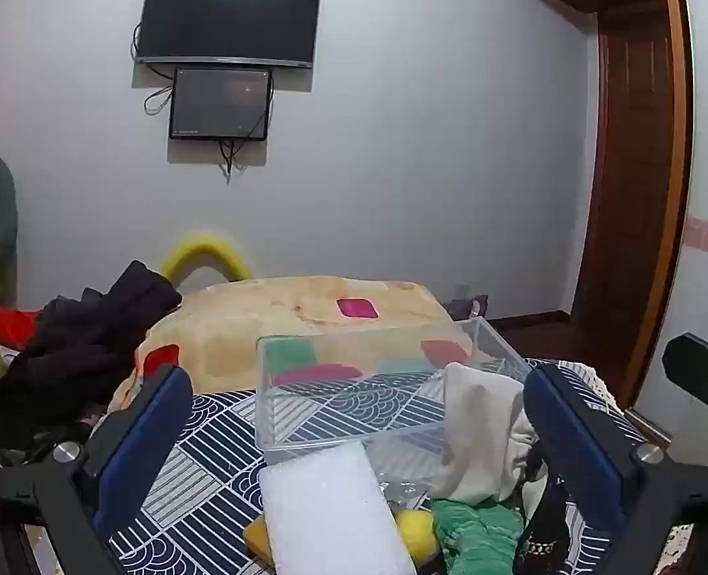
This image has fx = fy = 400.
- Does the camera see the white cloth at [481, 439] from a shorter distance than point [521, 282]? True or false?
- True
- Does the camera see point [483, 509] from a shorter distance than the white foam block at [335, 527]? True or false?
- False
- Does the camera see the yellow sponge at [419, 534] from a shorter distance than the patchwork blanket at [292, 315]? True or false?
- True
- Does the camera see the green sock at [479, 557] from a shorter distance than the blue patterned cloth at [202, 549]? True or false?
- True
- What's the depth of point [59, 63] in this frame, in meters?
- Approximately 1.138 m.
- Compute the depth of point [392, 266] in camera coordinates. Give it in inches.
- Around 75.5 in.
